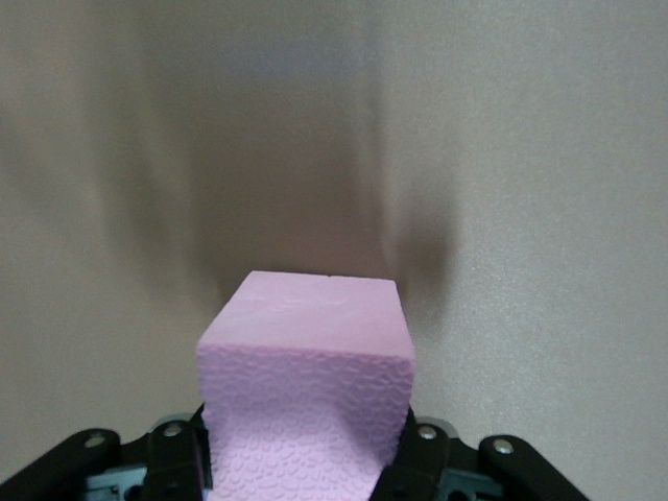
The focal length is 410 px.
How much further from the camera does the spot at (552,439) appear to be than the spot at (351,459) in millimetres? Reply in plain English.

57 mm farther.

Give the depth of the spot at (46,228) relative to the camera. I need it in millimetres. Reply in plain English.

The depth is 179 mm.

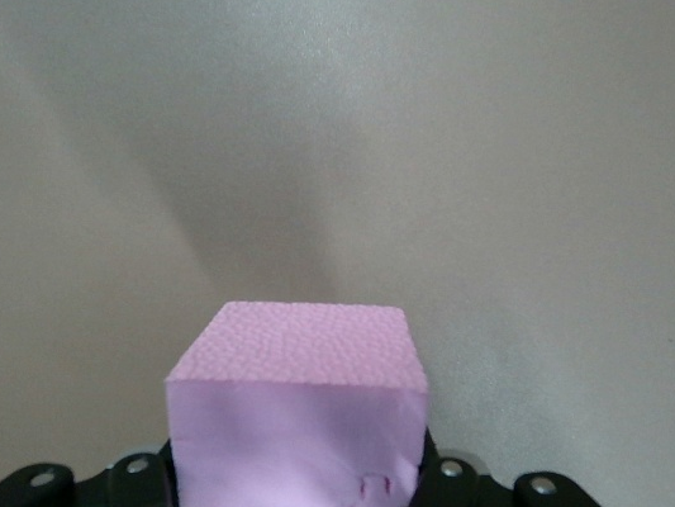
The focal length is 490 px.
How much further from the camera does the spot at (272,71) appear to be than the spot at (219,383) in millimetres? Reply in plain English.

137 mm farther.

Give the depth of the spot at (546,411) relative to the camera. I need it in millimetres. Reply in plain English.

The depth is 270 mm.

